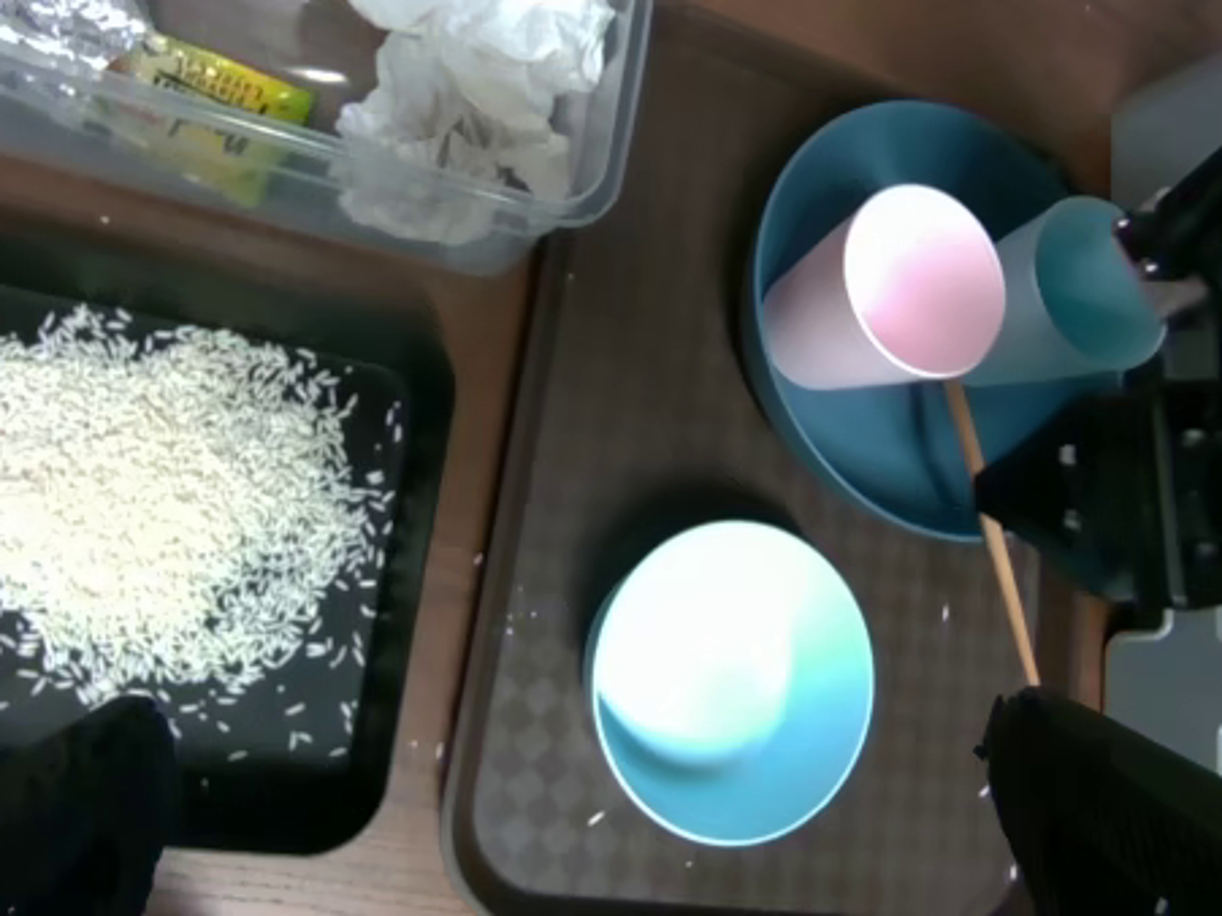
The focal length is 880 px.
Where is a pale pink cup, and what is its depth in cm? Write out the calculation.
Position in the image: (884, 304)
Opposite edges: (764, 298), (1001, 274)
Size in the image = sqrt((1001 - 764)^2 + (298 - 274)^2) = 238 px
Physical size: about 9.4 cm
Distance from the camera = focal length * physical size / size in the image = 880 * 9.4 / 238 = 34.8 cm
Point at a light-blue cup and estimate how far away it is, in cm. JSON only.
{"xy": [727, 649], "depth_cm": 37.4}
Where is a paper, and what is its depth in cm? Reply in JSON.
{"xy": [489, 6], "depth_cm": 32.3}
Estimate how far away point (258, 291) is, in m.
0.343
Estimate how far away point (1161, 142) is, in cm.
48.2
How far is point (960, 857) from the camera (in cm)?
40.4
